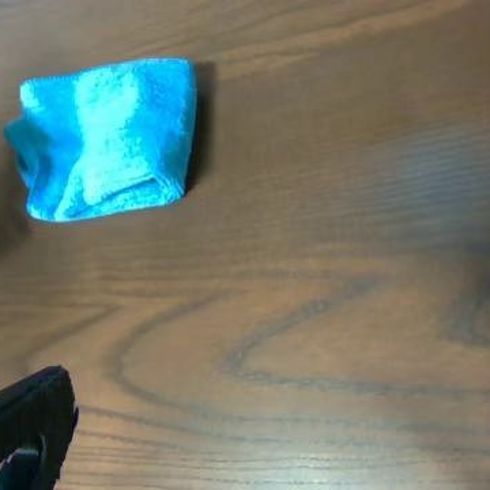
Input: Tell me whether the blue cloth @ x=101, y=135 is above or below the gripper axis in the wrist view, and how far. (Unit: centimeters) Positive means down.
Output: -0.7
Input: Give the lateral move that would center the gripper on the blue cloth. (Unit: centimeters) Use signs: + is right.
Output: -14.0
Input: How far in front of the end effector tip, along its axis, is the blue cloth in centimeters?
Output: 26.6
